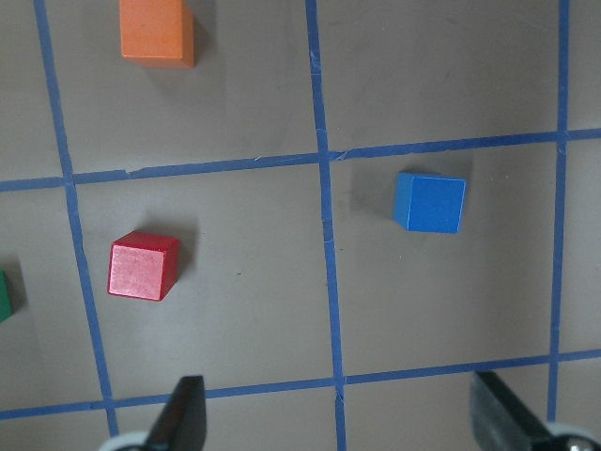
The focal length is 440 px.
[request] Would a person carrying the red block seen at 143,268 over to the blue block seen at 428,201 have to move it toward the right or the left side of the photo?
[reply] right
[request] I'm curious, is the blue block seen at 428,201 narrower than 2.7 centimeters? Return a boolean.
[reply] false
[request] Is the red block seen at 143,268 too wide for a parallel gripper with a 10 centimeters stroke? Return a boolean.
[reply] false
